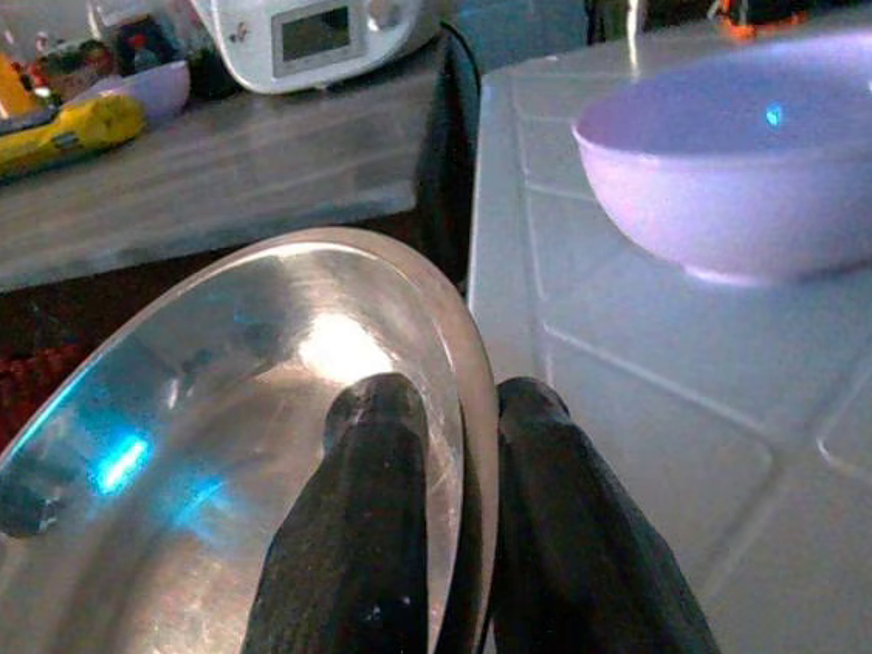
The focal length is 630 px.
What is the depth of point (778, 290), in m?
0.23
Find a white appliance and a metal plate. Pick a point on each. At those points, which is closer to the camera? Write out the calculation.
White appliance: pixel (281, 45), depth ≈ 75.9 cm
Metal plate: pixel (78, 608), depth ≈ 16.6 cm
Depths: 16.6 < 75.9
Answer: metal plate
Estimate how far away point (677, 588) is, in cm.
6.3
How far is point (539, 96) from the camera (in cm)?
54.2
